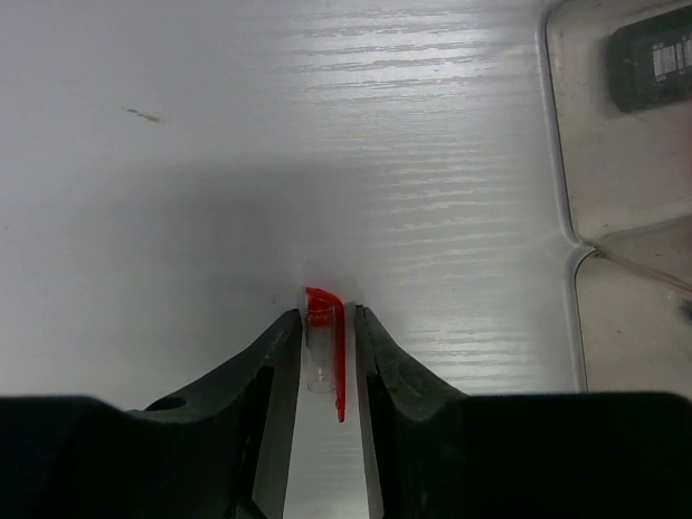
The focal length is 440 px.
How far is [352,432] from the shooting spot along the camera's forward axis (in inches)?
6.40

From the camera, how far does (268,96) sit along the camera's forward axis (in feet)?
0.44

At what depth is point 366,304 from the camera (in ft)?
0.50

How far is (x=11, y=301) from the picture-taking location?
14.5 cm

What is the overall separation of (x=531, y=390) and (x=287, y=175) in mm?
117

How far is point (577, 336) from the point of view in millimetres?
157

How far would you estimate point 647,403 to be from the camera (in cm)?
3.4

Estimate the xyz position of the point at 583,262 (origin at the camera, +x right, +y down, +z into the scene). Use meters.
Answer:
(0.080, 0.001, 0.149)

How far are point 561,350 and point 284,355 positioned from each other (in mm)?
109

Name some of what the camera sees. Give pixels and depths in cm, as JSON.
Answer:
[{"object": "red clip", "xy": [339, 364], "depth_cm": 15.4}]

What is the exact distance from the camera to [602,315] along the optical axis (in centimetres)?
15.2

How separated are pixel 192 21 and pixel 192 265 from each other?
0.07 metres

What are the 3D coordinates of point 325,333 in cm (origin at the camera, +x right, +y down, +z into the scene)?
(-0.7, 2.5, 15.1)

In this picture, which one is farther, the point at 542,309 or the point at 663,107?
the point at 542,309

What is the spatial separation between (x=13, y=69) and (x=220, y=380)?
0.12m

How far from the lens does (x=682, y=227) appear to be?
142 mm

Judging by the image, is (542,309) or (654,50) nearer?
(654,50)

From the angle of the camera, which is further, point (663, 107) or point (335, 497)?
point (335, 497)
